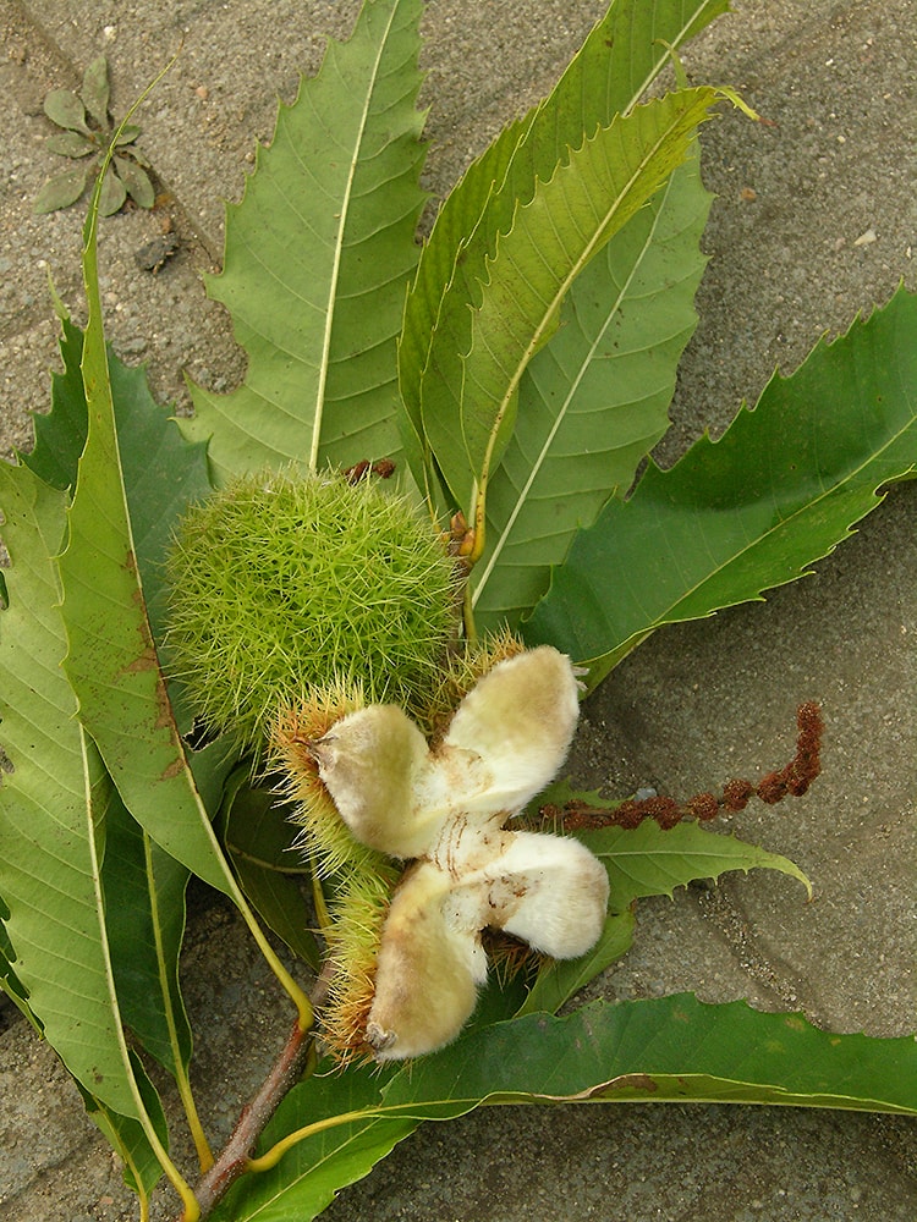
<question>What distance separates the twig at x=258, y=1111 from the serrated green leaf at x=122, y=636, in centimetres? Just the number.</question>
<answer>11.3</answer>
<question>If you stretched a string from point x=166, y=585 straight to the spiky husk at x=353, y=859, how long would it be, in centimetres? Just the number.</question>
<answer>7.3</answer>
<question>Quick one: depth of the twig, in centimetres? Just the number.</question>
<answer>42.2</answer>
<question>What's the distance to the serrated green leaf at x=122, y=636 from the camera position, in centimetres? Just the number.</question>
<answer>39.7</answer>
<question>Is the gap between the camera and point x=388, y=291 smaller than 71 cm?</question>
<answer>Yes</answer>
<question>Estimate the depth separation of point x=708, y=321 relative to point x=166, y=585. (Unit: centimetres) Just the number.</question>
<answer>7.7</answer>
